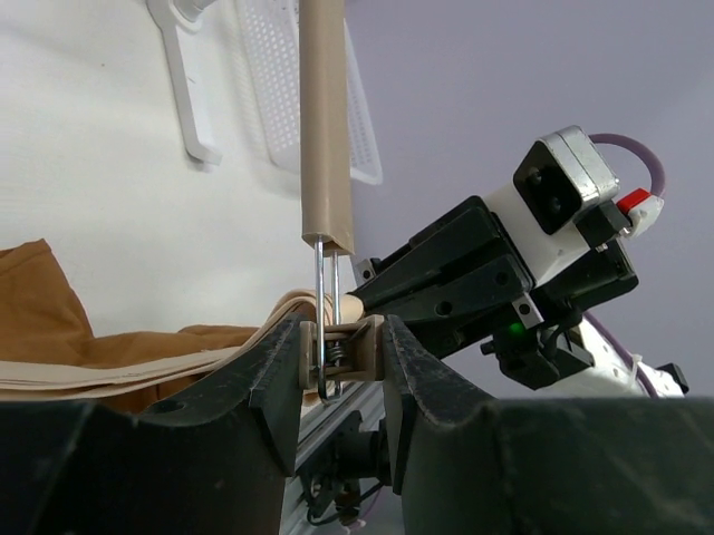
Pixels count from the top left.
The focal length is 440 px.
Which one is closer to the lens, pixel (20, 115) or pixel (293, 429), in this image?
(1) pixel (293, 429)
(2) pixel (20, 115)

1

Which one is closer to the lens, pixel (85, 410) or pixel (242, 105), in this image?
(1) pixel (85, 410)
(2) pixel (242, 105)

1

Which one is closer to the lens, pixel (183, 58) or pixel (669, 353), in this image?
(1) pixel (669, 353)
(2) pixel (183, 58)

2

